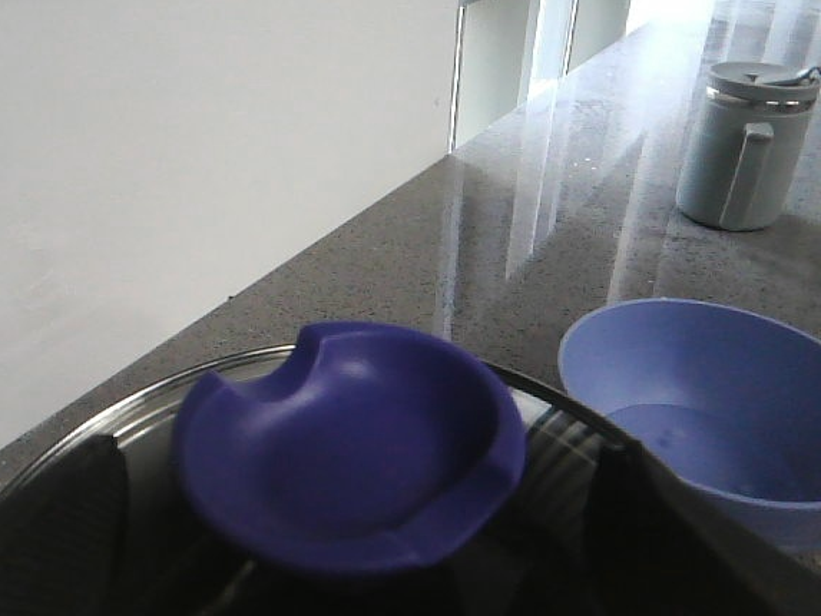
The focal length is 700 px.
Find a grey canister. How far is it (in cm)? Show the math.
Pixel: (752, 123)
Edge pixels: (720, 227), (769, 65)
Size in the image = sqrt((769 - 720)^2 + (227 - 65)^2) = 169 px
True size: about 14.2 cm
Depth = focal length * true size / size in the image = 700 * 14.2 / 169 = 58.8 cm
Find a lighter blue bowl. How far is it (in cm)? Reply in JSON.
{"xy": [714, 383], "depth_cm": 39.7}
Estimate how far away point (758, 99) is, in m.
0.560
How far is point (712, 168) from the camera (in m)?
0.593
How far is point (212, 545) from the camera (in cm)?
17.7
